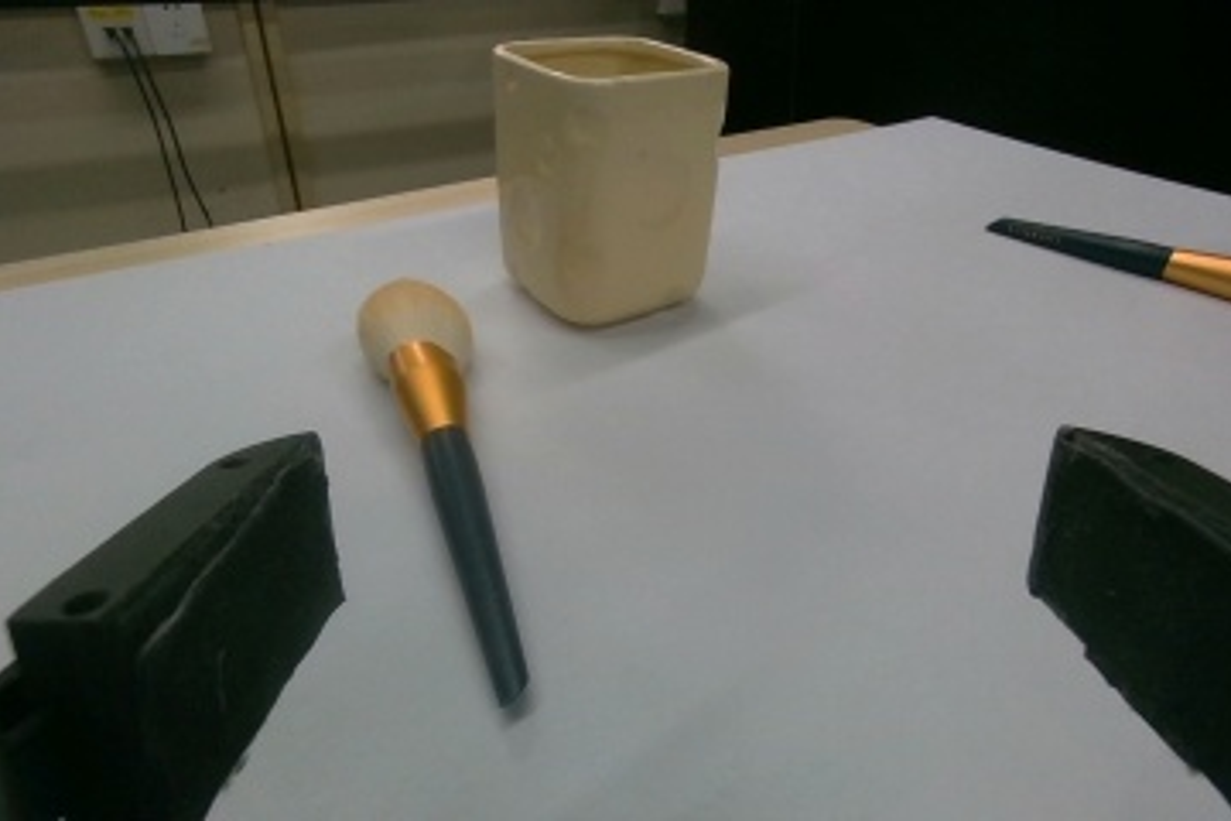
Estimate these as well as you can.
real distance the gold ferrule @ [429, 388] to the cup @ [610, 100] (inches):
5.0
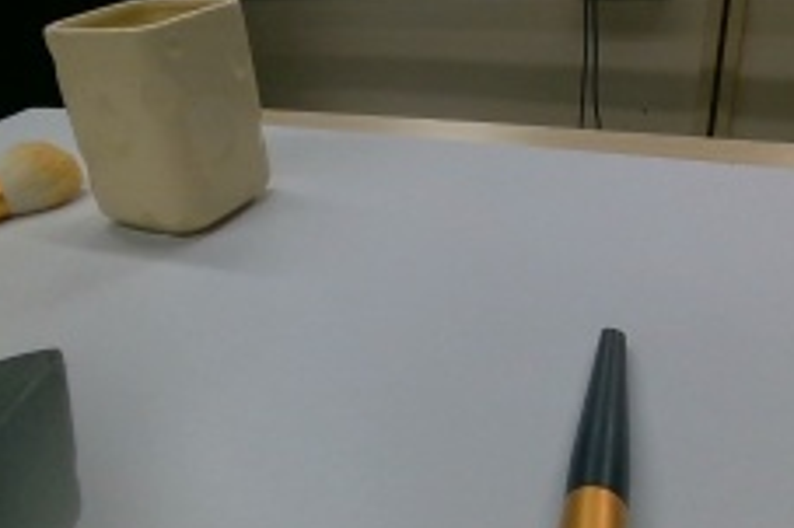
real distance the brush @ [26, 183] to the cup @ [155, 71] (inches):
5.6
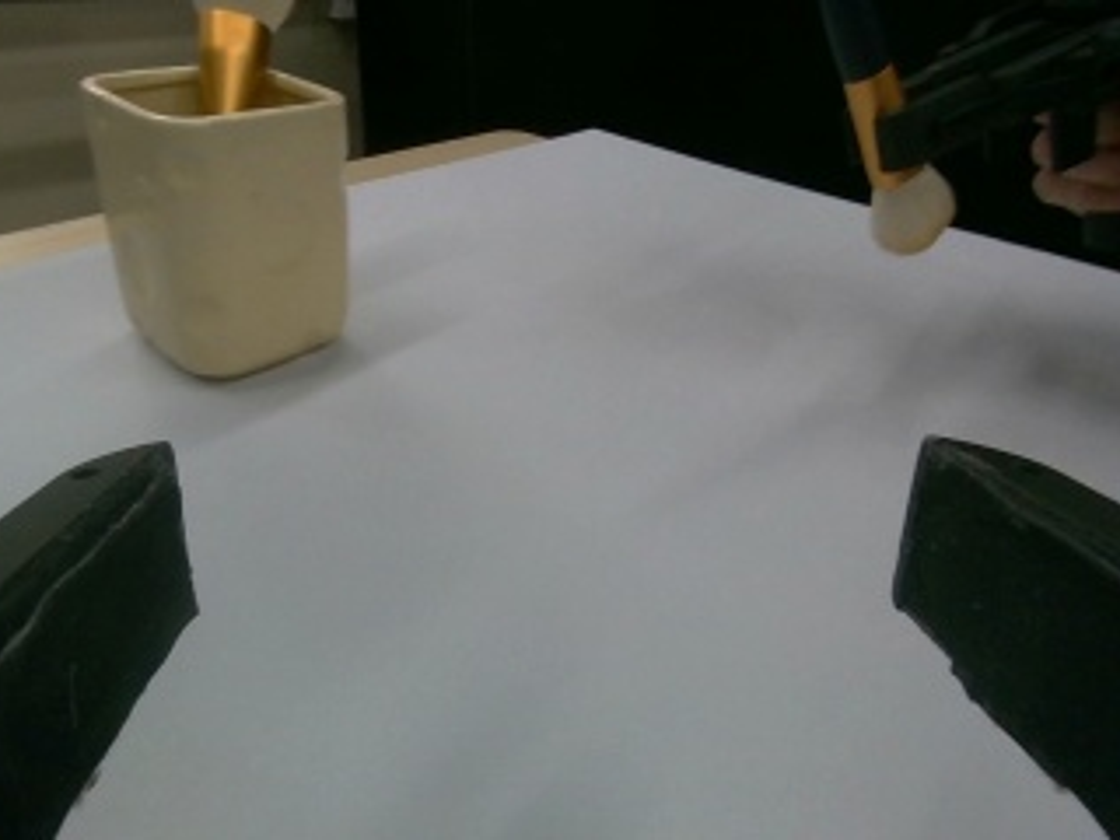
real distance the makeup brush @ [911, 218] to the cup @ [222, 183] (inches):
10.5
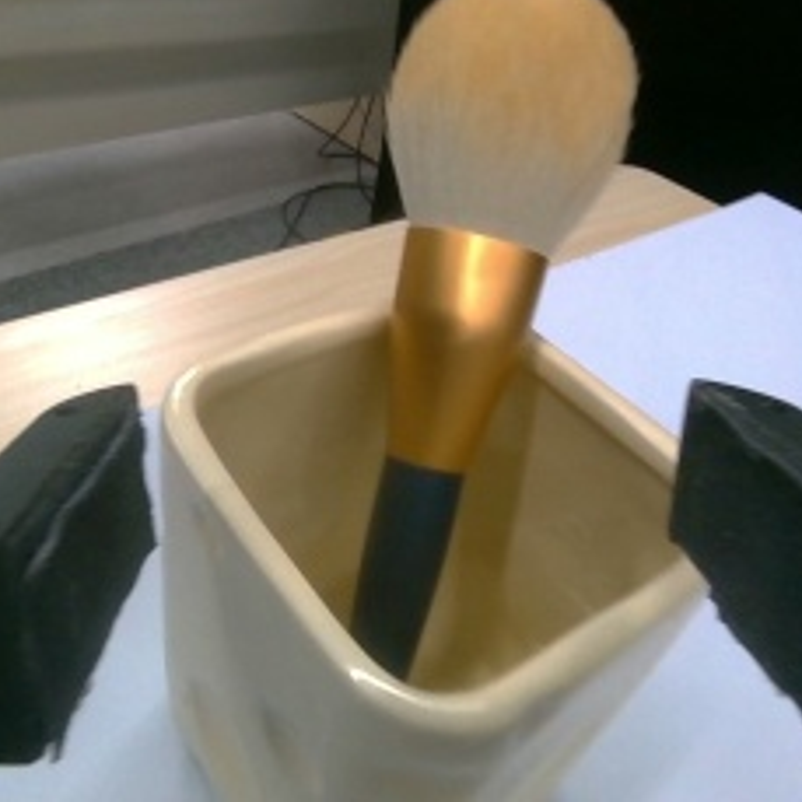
real distance the gold ferrule @ [474, 274] to the cup @ [569, 586] (inches):
2.9
